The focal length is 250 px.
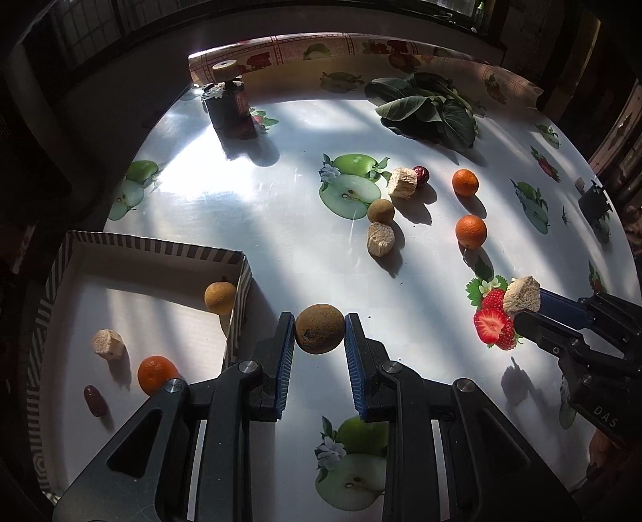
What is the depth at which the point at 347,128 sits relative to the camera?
284 mm

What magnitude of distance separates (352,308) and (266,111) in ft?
0.98

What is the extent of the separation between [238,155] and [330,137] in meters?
0.11

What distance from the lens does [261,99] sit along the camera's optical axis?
1.062ft

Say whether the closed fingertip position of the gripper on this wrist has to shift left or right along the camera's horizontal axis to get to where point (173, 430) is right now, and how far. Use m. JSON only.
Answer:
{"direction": "left", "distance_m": 0.038}

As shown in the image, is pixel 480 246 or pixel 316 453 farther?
pixel 480 246

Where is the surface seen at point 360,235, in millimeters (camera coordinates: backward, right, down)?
(-216, 37, -24)

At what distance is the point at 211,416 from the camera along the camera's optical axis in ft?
0.18

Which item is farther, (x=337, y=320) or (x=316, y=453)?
(x=316, y=453)

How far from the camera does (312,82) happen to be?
350 mm

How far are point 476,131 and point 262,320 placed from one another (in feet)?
1.37

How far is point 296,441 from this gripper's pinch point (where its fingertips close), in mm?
97

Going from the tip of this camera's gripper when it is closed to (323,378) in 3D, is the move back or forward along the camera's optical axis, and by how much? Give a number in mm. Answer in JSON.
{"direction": "forward", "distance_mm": 35}

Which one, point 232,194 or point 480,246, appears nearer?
point 480,246

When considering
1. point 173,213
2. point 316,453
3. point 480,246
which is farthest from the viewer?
point 173,213

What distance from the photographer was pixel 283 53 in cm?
29.8

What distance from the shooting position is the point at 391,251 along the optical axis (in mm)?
210

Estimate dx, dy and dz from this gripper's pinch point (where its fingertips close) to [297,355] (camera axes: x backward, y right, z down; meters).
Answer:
(-0.042, -0.015, 0.034)

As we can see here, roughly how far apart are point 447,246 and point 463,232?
0.02 m

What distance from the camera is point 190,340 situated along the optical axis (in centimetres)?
17.0

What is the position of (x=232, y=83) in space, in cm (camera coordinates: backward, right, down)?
(-25.2, -11.4, -23.8)

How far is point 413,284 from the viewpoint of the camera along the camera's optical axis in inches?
7.75

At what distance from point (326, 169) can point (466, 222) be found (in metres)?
0.15

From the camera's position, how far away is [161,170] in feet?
0.83

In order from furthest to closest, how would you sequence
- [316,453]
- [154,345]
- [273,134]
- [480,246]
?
[273,134] > [480,246] > [154,345] > [316,453]

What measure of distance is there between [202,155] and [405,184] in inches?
9.45

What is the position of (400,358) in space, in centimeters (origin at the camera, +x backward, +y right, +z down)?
(-17.1, 6.3, 7.3)
